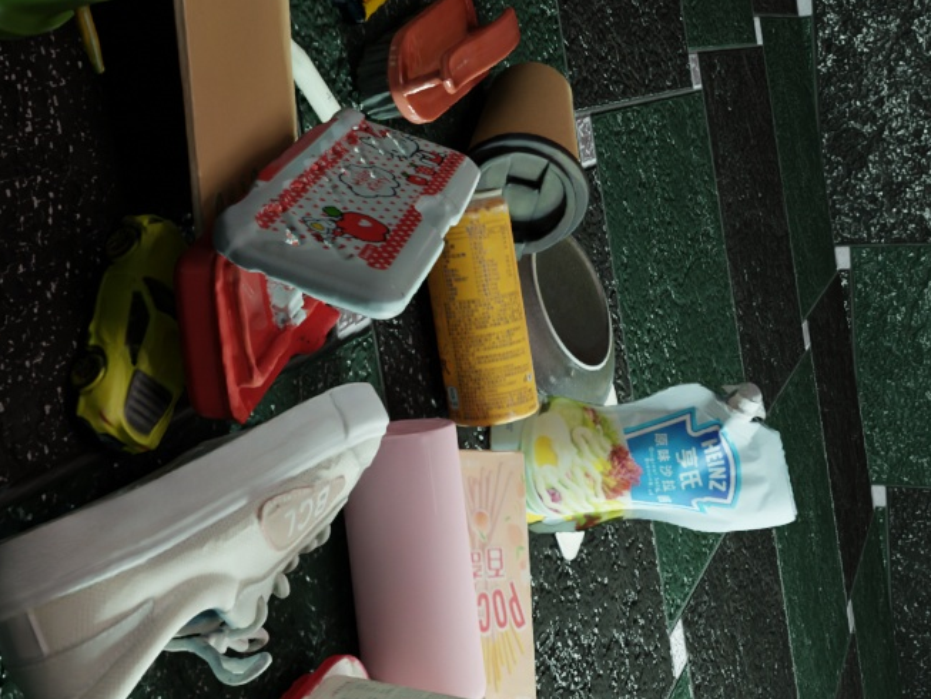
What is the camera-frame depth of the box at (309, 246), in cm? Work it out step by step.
Edges: (460, 152), (200, 413)
True span across the line of sight ≈ 16.3 cm
Span in the image = √((460 − 200)² + (413 − 152)²) = 368 px
Focal length ≈ 1310 px
Depth = focal length × true span / span in the image = 1310 × 16.3 / 368 = 58.0 cm
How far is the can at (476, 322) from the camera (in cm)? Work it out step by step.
Edges: (473, 197), (509, 423)
True span across the line of sight ≈ 14.6 cm
Span in the image = √((509 − 473)² + (423 − 197)²) = 229 px
Depth = focal length × true span / span in the image = 1310 × 14.6 / 229 = 83.5 cm
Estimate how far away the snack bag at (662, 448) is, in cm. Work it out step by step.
Edges: (492, 445), (783, 445)
True span across the line of sight ≈ 19.5 cm
Span in the image = 783 − 492 = 291 px
Depth = focal length × true span / span in the image = 1310 × 19.5 / 291 = 87.8 cm
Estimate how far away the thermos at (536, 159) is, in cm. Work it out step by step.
Edges: (511, 64), (544, 249)
True span across the line of sight ≈ 13.0 cm
Span in the image = √((544 − 511)² + (249 − 64)²) = 188 px
Depth = focal length × true span / span in the image = 1310 × 13.0 / 188 = 90.6 cm
